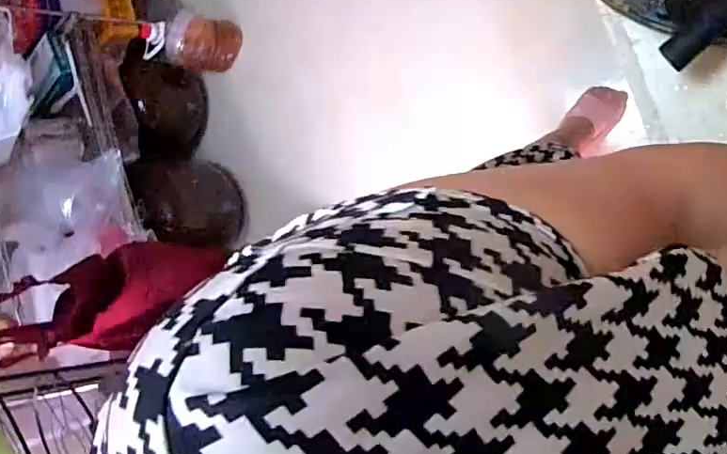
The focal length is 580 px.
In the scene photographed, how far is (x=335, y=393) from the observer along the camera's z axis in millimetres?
120

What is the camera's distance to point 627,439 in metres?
0.152

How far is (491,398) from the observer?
0.446 feet

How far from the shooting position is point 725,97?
41.5 centimetres

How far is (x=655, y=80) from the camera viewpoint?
44.2 cm

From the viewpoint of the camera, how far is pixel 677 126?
443 mm

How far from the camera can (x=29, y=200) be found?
109.7cm

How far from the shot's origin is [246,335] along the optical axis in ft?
0.414

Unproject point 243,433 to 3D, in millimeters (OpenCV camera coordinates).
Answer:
(-27, 43, 115)

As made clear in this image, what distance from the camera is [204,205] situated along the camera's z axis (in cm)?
160.9
